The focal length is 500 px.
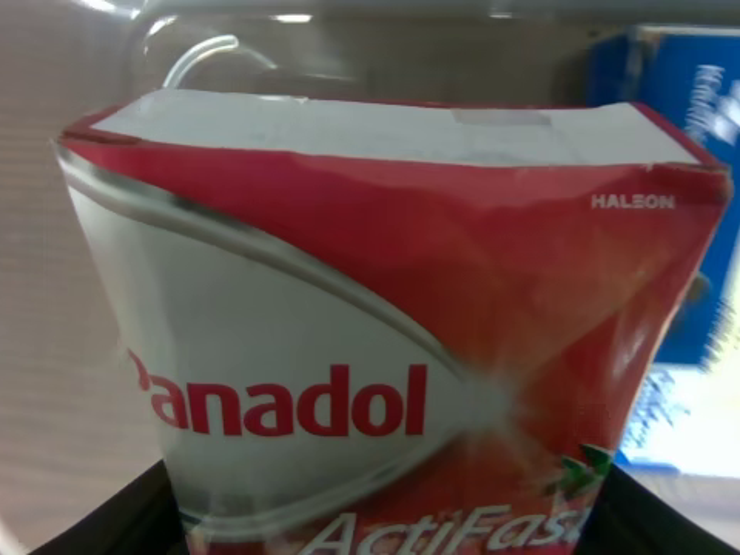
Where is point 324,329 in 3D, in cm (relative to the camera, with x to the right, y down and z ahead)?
(-0.5, 0.6, 5.5)

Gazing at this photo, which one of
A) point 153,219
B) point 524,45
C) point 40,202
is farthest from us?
point 40,202

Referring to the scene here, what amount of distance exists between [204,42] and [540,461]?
0.126 metres

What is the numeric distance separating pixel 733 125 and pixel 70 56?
15.9 centimetres

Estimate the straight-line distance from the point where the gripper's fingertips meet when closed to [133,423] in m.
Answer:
0.107

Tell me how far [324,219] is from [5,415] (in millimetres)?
176

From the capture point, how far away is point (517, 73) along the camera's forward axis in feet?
0.416

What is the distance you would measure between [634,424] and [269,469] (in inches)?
3.69

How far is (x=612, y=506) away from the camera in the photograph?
0.217 ft

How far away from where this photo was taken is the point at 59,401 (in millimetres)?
166

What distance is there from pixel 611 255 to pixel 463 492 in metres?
0.034

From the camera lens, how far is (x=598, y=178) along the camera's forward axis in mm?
55

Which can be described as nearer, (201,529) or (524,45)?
(201,529)

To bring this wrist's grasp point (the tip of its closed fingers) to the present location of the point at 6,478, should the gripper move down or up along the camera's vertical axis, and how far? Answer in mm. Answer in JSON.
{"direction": "down", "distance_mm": 39}

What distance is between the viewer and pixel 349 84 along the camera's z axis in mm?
130

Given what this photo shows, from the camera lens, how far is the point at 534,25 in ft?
0.404

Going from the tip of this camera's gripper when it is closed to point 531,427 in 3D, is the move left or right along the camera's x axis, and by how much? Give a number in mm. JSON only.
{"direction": "right", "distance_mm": 21}

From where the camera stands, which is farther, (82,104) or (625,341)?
(82,104)

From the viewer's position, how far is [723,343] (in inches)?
4.32

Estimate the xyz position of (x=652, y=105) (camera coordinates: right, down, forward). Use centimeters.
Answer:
(5.4, -3.3, 9.5)

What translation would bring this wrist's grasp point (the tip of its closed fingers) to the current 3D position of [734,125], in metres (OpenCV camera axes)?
(0.071, -0.063, 0.000)

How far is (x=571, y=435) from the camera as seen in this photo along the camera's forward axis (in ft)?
0.202

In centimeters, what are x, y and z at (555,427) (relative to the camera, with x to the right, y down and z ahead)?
(2.3, 1.8, 6.1)

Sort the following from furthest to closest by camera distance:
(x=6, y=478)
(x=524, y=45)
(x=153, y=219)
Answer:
1. (x=6, y=478)
2. (x=524, y=45)
3. (x=153, y=219)

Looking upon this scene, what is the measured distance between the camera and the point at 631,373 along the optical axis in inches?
2.40

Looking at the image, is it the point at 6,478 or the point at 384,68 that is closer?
the point at 384,68

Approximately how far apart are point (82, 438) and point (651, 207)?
0.605ft
